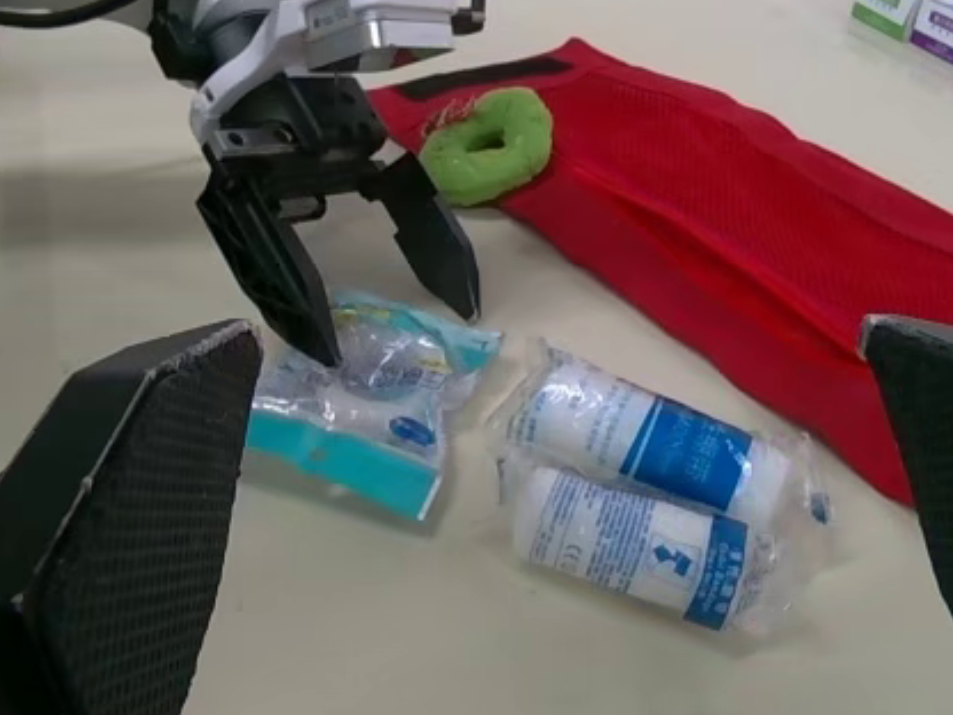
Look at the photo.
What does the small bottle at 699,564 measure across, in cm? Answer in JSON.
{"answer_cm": 2.8}
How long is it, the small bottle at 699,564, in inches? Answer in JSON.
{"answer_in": 3.2}
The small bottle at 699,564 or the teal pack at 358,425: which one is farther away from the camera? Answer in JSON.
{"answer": "teal pack"}
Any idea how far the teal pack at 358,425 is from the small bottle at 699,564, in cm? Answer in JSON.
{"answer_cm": 11.9}
